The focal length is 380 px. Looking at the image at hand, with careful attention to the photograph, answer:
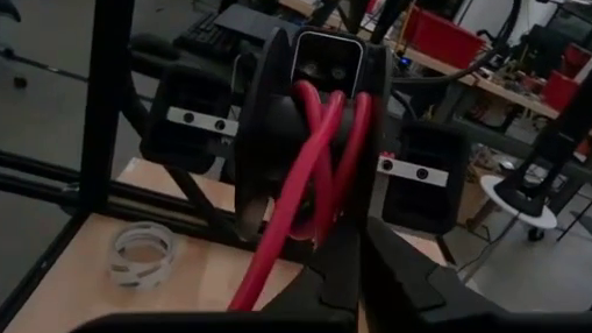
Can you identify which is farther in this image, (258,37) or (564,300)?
(564,300)

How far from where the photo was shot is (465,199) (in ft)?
8.333

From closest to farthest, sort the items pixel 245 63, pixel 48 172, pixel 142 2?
pixel 48 172 → pixel 245 63 → pixel 142 2

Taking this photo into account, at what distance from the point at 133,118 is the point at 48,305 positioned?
271 mm

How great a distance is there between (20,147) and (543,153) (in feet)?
7.946

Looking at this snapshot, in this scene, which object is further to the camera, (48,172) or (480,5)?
(480,5)

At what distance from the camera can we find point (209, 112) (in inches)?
9.53

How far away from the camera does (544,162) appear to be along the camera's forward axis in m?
1.693

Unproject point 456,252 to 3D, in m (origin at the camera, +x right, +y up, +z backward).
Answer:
(1.034, -0.551, -2.361)

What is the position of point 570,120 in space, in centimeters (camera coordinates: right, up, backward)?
(116.7, 19.5, -152.0)

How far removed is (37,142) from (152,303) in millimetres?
1753

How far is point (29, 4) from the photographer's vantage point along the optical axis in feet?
10.716

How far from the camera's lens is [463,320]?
0.043m

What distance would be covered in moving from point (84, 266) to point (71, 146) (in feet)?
5.419

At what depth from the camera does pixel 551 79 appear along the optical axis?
7.879ft

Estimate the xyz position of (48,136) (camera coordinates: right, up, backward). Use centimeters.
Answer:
(-124.0, 14.8, -197.9)

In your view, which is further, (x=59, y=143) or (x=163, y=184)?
(x=59, y=143)

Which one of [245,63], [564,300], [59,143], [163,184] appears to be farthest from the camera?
[564,300]

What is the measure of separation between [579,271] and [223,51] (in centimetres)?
312.4

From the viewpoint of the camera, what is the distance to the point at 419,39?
2.207 meters

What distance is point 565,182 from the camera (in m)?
2.715

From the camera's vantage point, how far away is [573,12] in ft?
14.244

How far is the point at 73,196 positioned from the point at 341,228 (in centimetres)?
66.1
